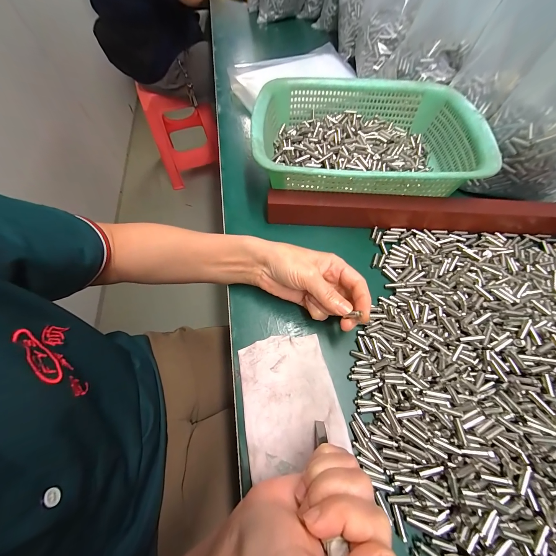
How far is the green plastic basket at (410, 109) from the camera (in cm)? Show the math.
Edges: (250, 131), (497, 144)
Actual size ≈ 36.0 cm
Size in the image = √((497 − 250)² + (144 − 131)²) = 247 px
Focal length ≈ 240 px
Distance = focal length × actual size ÷ size in the image = 240 × 36.0 ÷ 247 = 35.0 cm
